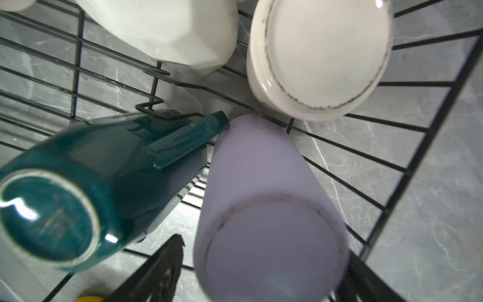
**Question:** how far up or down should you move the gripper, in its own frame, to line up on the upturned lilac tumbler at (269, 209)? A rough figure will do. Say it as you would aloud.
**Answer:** four centimetres up

